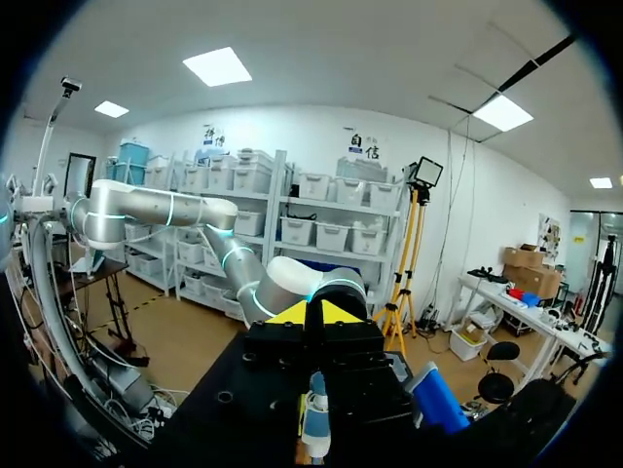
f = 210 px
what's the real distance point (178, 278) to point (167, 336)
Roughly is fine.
89 centimeters.
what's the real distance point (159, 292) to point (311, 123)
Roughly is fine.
295 centimeters.
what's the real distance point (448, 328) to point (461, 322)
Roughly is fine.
22 centimeters.
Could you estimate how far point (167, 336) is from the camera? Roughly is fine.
134 centimeters.
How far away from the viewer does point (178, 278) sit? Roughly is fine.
207 centimeters.
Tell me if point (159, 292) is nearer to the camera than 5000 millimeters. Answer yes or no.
Yes.
